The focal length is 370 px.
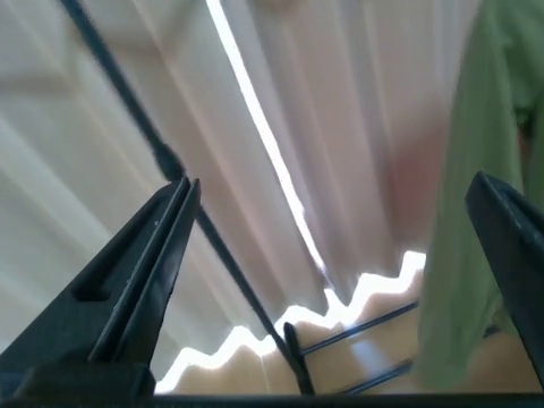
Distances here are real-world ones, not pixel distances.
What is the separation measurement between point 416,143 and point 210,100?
20.41 inches

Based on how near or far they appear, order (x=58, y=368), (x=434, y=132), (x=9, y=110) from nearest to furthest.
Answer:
(x=58, y=368) → (x=9, y=110) → (x=434, y=132)

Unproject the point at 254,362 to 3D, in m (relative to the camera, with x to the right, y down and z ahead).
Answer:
(-0.054, 0.499, 1.182)

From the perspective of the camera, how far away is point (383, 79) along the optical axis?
79.6 centimetres

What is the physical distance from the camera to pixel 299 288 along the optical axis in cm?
112.9

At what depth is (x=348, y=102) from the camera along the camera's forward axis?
0.776 meters

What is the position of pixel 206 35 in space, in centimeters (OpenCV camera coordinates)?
(-10.5, -27.4, 61.4)

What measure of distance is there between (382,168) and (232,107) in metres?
0.423

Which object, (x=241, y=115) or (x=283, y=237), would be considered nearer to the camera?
(x=241, y=115)

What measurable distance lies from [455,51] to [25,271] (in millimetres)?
1038

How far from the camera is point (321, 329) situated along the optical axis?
3.825 ft

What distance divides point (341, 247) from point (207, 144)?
0.487 meters

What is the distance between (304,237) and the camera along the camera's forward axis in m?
0.958

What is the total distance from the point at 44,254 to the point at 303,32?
71.3cm

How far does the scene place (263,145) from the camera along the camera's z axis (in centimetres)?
75.9

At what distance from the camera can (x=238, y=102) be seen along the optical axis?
69.6 cm

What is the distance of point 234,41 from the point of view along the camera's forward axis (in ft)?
2.023

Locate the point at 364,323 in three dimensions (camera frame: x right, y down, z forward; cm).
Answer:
(28.5, 36.8, 112.6)

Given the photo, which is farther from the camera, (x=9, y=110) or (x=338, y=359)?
(x=338, y=359)

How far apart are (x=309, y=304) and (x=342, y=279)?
0.149m

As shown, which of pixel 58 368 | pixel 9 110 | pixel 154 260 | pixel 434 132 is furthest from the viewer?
pixel 434 132

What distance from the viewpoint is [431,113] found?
85.6 centimetres
